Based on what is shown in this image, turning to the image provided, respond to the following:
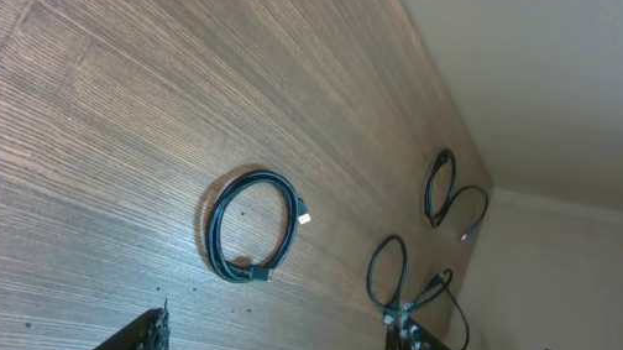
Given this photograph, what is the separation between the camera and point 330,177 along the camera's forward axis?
0.48 meters

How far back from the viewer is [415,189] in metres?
0.67

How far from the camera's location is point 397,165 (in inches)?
23.78

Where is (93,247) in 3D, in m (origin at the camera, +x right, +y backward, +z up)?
(-0.157, -0.275, -0.052)

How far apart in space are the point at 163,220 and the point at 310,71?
0.712 ft

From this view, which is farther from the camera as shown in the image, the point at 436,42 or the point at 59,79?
the point at 436,42

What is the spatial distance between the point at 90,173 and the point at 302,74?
22.9cm

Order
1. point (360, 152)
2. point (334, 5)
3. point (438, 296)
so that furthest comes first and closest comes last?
point (438, 296) → point (360, 152) → point (334, 5)

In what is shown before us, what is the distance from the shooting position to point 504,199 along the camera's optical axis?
980 millimetres

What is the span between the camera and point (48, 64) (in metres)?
0.24

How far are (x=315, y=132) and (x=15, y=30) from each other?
288mm

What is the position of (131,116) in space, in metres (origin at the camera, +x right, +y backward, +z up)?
(-0.130, -0.283, 0.042)

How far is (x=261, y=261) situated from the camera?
41.3 centimetres

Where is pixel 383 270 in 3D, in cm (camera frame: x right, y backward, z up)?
(11.2, -63.0, -14.9)

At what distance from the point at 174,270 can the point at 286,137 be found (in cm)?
16.9

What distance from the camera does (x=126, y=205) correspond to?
290mm

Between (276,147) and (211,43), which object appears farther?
(276,147)

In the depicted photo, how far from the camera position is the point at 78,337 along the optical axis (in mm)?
276

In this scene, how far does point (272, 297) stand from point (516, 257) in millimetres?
697

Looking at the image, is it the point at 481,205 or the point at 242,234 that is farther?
the point at 481,205

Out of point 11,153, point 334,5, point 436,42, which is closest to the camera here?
point 11,153

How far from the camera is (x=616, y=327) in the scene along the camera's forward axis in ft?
2.57

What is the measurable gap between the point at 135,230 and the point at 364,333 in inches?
17.05
